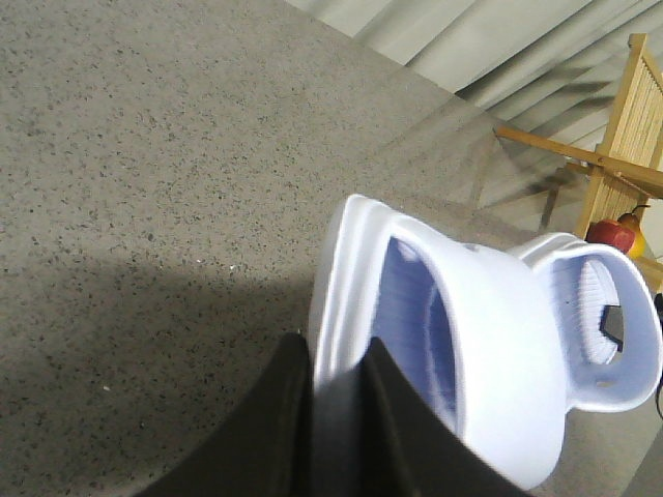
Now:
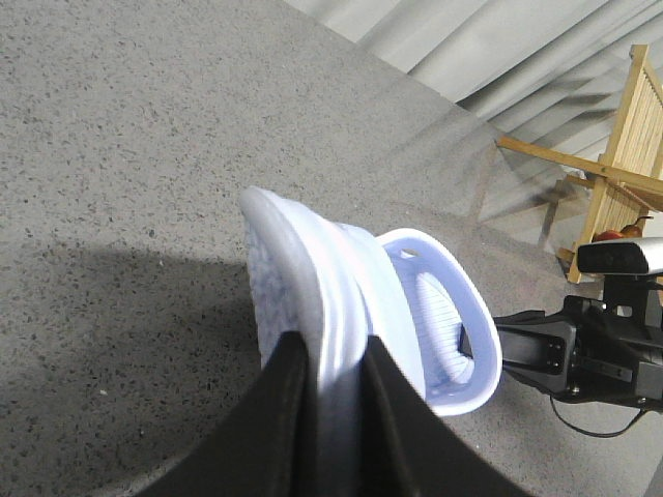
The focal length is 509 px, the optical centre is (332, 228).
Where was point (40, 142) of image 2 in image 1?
[44, 153]
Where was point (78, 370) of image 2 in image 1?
[82, 368]
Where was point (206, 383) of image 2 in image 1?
[203, 377]
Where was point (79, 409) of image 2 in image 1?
[84, 404]
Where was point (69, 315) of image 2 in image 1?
[74, 317]
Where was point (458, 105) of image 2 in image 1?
[456, 95]
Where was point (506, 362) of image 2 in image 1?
moved
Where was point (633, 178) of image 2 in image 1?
[630, 168]
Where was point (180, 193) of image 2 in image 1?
[178, 197]
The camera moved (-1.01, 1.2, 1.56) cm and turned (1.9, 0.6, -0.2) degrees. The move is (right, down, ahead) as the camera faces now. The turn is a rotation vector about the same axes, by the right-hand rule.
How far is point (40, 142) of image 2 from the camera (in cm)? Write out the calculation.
Same point in image 1: (44, 153)
Lens distortion: small
With the camera's turn undone = (44, 153) rotated by (-1.9, -0.6, 0.2) degrees = (38, 169)
Parallax in y = 169 − 142 = 27 px
Pixels from centre = 169 − 228 = -59 px
Depth = (focal length × move down − pixels from centre × move ahead) / parallax = (509 × 1.2 − (-59) × 1.56) / 27 = (610.8 − (-92.04)) / 27 = 702.84 / 27 = 26.0 cm
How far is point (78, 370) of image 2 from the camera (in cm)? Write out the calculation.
Same point in image 1: (82, 368)
Lens distortion: small
With the camera's turn undone = (82, 368) rotated by (-1.9, -0.6, 0.2) degrees = (72, 386)
Parallax in y = 386 − 370 = 16 px
Pixels from centre = 386 − 228 = 158 px
Depth = (focal length × move down − pixels from centre × move ahead) / parallax = (509 × 1.2 − 158 × 1.56) / 16 = (610.8 − 246.48) / 16 = 364.32 / 16 = 22.8 cm
